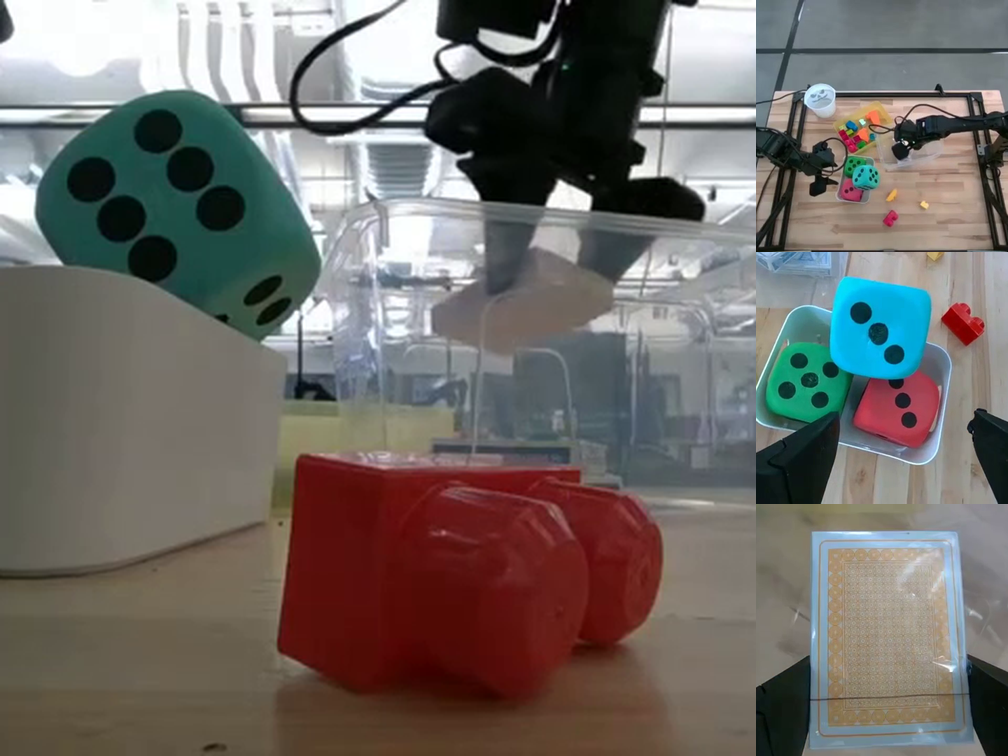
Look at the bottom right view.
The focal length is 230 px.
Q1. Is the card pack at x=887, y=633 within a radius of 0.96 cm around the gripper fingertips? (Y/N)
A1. N

